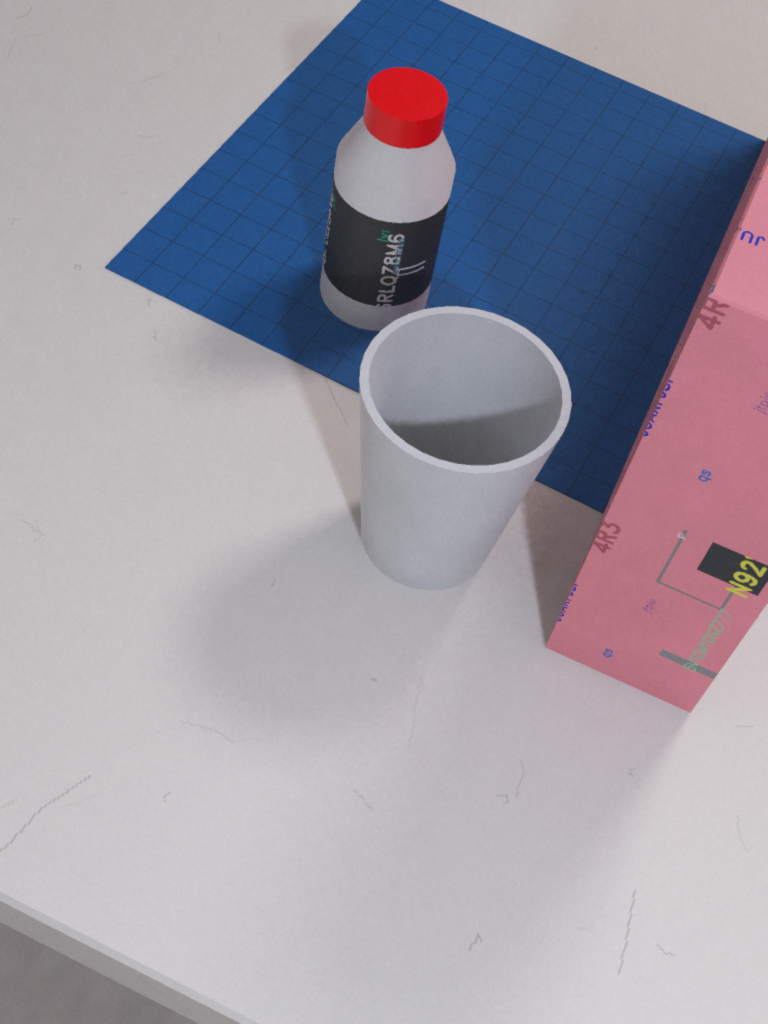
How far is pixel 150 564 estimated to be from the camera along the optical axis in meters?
0.497

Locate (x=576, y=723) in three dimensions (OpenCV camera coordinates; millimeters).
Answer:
(68, 75, 482)

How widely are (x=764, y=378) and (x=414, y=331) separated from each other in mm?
142

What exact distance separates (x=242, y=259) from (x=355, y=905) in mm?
284

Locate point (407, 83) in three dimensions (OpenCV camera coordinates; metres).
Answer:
(0.009, -0.159, 0.505)

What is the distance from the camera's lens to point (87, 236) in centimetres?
58.5

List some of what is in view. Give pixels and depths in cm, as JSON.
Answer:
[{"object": "cup", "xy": [457, 416], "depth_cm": 50.1}]

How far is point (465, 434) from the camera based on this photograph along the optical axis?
0.506 meters

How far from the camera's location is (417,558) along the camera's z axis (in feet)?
1.589

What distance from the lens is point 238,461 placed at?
0.528m

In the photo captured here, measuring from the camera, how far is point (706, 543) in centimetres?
41.7

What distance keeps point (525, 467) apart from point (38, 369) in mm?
215

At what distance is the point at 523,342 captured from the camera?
0.465 m

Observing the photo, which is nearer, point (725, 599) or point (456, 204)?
point (725, 599)

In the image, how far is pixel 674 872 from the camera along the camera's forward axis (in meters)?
0.456

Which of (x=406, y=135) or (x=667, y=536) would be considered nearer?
(x=667, y=536)

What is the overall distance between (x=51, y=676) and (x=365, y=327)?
20.1 centimetres
